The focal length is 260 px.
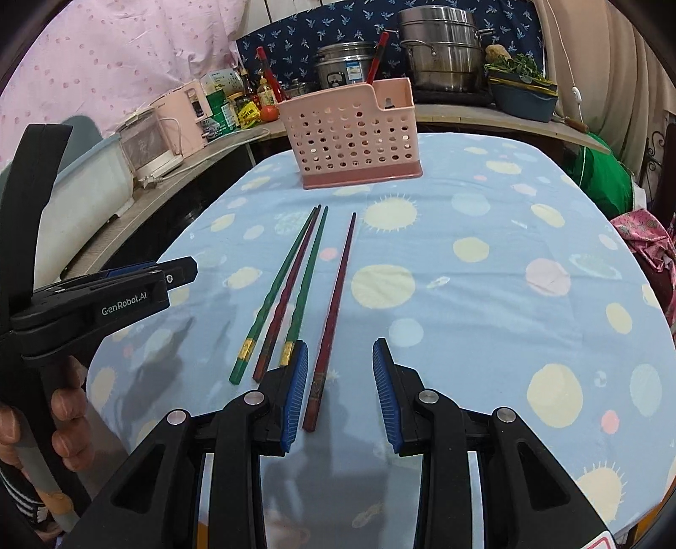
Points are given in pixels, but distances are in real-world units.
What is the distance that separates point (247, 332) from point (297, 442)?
4.21 inches

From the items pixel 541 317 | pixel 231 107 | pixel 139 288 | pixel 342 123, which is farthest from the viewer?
pixel 231 107

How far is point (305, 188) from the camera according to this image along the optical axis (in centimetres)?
39.0

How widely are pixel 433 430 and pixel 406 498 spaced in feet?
0.284

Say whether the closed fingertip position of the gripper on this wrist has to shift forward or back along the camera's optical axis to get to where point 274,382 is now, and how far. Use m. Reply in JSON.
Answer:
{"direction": "back", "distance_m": 0.041}

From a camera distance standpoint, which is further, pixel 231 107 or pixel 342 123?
pixel 231 107

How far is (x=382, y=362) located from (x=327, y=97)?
324 millimetres

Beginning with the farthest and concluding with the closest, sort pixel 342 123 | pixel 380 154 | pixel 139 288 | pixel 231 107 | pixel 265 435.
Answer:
pixel 231 107 > pixel 380 154 > pixel 342 123 > pixel 139 288 > pixel 265 435

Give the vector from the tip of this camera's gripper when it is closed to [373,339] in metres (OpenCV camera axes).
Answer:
(0.023, 0.003, 0.055)

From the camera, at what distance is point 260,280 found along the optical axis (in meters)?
0.258

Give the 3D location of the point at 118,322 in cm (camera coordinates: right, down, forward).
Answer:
(-9.5, 1.7, 8.1)

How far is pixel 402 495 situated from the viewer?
105 mm

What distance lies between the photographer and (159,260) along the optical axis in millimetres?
355

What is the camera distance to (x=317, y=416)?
0.494 feet

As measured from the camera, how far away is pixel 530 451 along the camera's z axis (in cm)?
4.7

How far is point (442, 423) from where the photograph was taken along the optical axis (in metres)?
0.064

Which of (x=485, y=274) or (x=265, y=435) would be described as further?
(x=485, y=274)

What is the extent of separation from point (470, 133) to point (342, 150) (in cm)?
43.0

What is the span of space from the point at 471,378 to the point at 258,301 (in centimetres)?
18.9

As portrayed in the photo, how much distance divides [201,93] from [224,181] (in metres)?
0.322

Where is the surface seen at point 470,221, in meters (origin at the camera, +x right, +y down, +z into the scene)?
(0.139, -0.066, 0.249)

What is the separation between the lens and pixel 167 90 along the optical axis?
0.624 metres

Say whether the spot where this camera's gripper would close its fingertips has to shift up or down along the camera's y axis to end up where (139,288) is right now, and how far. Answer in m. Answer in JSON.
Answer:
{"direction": "up", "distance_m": 0.035}

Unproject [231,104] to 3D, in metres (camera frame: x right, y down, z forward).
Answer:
(-0.465, -0.768, 0.857)

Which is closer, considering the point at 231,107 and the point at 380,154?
the point at 380,154

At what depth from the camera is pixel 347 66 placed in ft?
2.255

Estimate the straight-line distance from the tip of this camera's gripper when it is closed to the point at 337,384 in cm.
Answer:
4.7
